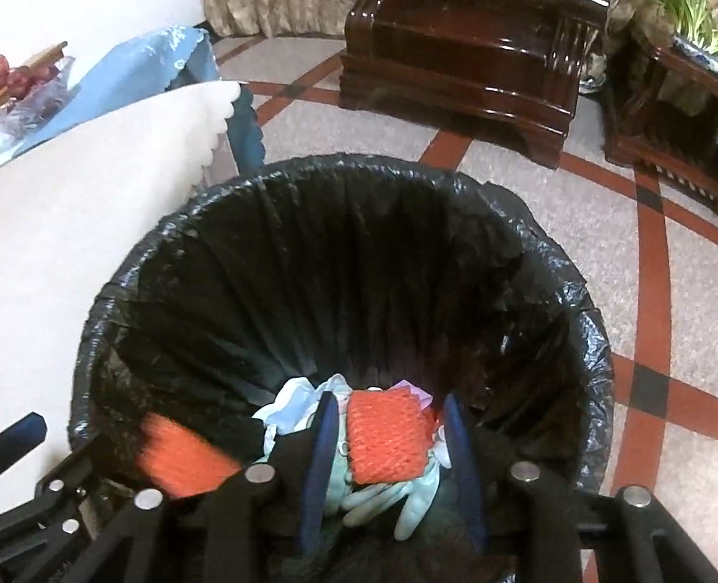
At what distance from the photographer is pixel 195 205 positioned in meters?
0.275

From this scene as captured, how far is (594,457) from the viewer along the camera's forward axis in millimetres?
156

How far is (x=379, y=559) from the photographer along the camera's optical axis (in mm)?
229

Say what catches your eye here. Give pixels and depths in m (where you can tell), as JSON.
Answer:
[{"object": "dark wooden armchair", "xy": [471, 25], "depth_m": 1.004}, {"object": "plant stand", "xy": [694, 93]}, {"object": "black bag", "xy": [106, 316], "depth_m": 0.227}]

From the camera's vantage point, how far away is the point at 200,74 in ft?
3.107

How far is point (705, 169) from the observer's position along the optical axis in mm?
946

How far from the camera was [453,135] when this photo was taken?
3.919ft

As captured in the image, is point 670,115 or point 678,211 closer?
point 678,211

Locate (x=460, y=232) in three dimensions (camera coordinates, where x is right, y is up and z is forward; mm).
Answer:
(74, 44, 269)

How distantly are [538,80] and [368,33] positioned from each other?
558mm

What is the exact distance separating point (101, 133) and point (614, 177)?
1431 mm

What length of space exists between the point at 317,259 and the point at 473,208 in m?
0.145

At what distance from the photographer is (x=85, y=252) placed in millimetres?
310

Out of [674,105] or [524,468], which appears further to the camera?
[674,105]

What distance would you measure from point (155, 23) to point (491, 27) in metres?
2.010

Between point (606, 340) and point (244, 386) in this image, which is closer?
point (606, 340)

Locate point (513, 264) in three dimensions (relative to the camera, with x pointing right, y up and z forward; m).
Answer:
(0.102, 0.018, 0.239)

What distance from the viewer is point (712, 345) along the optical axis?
694 mm
